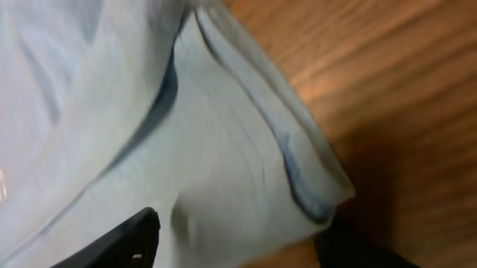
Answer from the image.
Does the grey-beige garment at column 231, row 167 lie closer than 1.1cm to the tips of the claw? (yes/no) -> No
